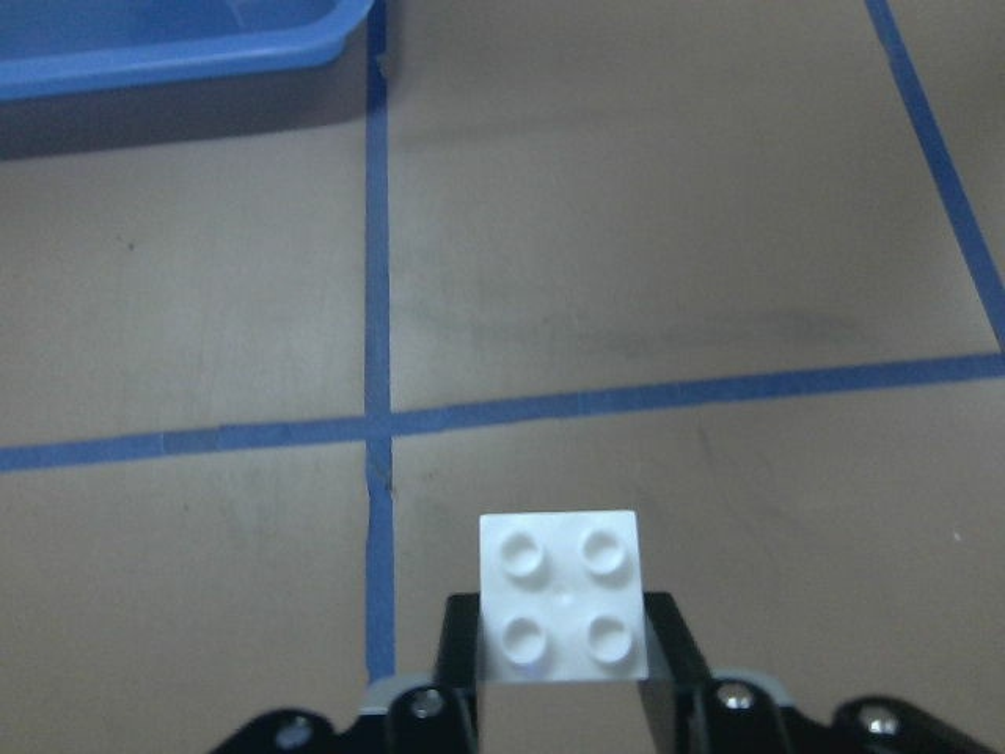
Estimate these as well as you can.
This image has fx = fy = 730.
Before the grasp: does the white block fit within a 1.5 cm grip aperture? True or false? False
